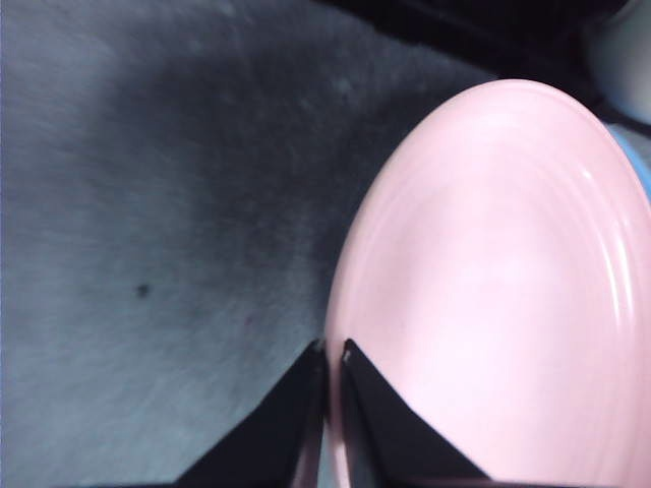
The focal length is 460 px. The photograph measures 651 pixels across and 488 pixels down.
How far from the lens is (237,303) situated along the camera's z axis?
19.5 cm

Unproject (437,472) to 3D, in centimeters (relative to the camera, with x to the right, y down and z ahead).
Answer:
(1.6, 3.4, 6.9)

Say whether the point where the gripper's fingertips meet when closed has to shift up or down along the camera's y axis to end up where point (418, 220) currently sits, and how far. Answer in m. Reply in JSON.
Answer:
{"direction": "up", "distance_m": 0.038}

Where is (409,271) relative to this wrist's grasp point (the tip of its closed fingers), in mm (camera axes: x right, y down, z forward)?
(25, -20, 35)

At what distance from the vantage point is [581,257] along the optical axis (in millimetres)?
219

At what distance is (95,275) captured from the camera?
0.576 feet

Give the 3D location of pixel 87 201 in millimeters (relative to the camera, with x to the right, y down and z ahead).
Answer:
(-93, -16, 176)

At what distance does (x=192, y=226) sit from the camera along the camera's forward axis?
0.189m

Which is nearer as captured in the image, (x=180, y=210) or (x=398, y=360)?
(x=398, y=360)

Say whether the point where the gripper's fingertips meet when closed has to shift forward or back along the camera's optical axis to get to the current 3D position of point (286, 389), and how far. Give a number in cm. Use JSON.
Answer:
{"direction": "back", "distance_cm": 2.8}

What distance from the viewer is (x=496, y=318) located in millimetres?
176

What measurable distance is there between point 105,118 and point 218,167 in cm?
4.5

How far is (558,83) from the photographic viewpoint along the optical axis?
0.805 ft

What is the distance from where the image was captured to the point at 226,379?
19.1 centimetres

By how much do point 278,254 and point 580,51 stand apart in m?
0.177

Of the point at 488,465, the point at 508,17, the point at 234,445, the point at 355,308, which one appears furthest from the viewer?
the point at 508,17

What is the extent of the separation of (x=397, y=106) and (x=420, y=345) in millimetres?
127

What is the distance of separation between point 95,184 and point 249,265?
0.219 feet

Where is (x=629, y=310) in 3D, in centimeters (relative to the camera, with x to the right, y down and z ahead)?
(14.7, 3.3, 23.1)

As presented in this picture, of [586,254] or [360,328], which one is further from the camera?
[586,254]

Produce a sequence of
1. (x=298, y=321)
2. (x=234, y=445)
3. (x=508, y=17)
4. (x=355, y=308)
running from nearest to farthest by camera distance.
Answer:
1. (x=234, y=445)
2. (x=355, y=308)
3. (x=298, y=321)
4. (x=508, y=17)

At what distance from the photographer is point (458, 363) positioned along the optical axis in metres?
0.160

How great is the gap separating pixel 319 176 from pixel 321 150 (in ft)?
0.039

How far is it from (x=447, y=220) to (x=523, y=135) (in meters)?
0.054

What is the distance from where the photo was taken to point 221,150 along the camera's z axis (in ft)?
0.640

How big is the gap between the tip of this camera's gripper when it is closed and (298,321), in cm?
8.2

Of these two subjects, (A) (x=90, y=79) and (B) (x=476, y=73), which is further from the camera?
(B) (x=476, y=73)
